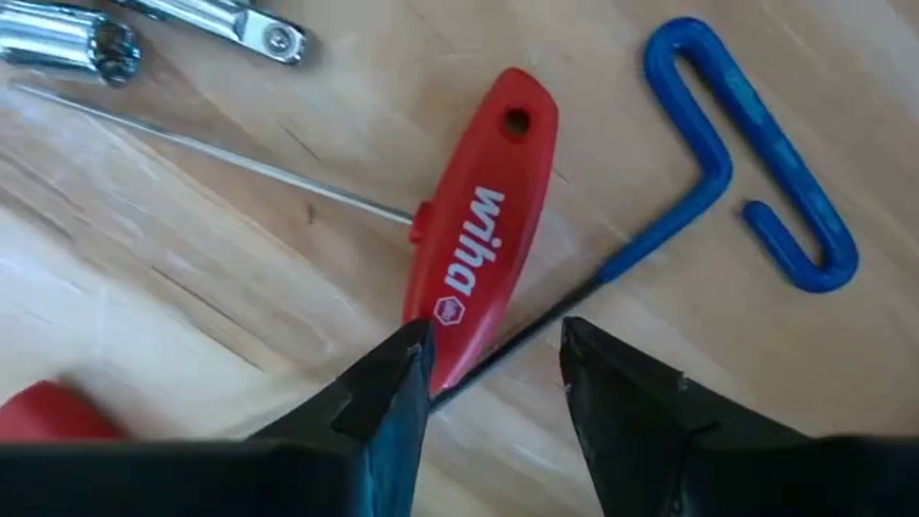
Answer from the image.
If a vertical line through the gripper splits the frame and I delete the piece holding the blue-handled hex key at (777, 150), is it the right or left piece that gets deleted?
Options: left | right
-> right
If I flick the thin metal shaft at (221, 154) sideways toward whichever left-or-right border of the image is farthest, does it go left or right?
Options: right | left
-> right
If the arm reached for the image centre instead of the blue-handled hex key at (777, 150), which way would it need to shift to reach the blue-handled hex key at (777, 150), right or left?
Options: left | right
-> right
Suppose the thin metal shaft at (221, 154) was the goal and the gripper had been traveling to the right as the camera sees it. Has it stopped short or overshot?
Options: overshot | stopped short
-> overshot
